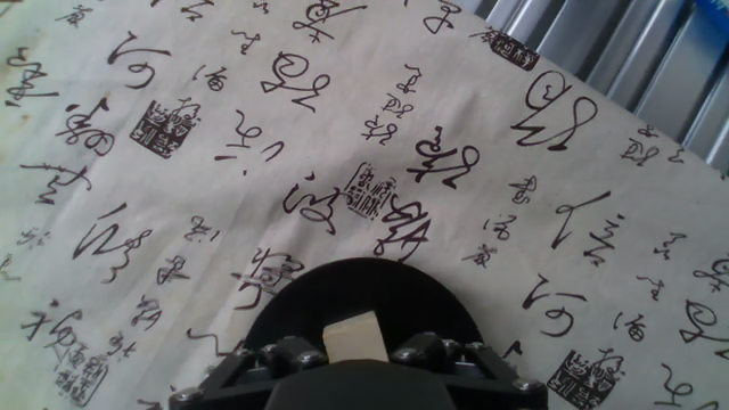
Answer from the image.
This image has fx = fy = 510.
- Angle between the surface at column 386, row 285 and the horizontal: 5°
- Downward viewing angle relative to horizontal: 85°
